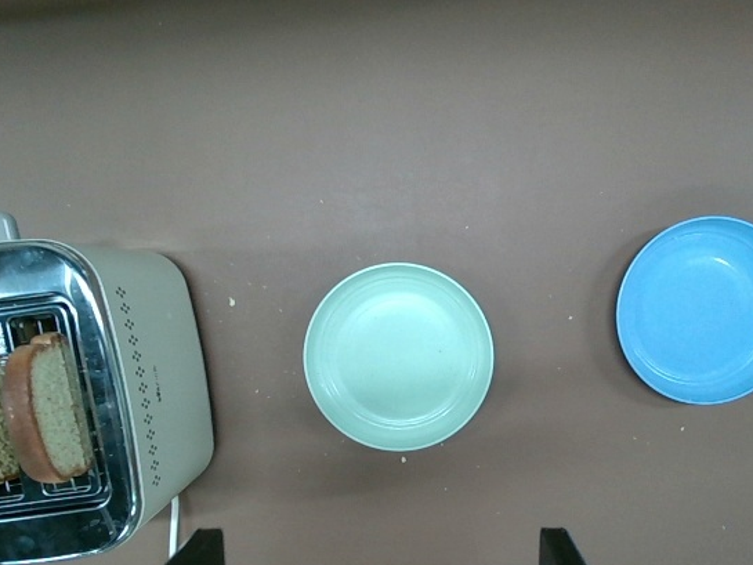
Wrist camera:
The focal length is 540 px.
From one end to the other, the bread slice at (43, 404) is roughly 4.0 in.
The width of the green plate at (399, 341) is 7.8 in.
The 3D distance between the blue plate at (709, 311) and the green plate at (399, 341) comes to 13.2 in.
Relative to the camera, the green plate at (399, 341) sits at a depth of 22.7 in.
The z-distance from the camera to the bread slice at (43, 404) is 14.5 in.
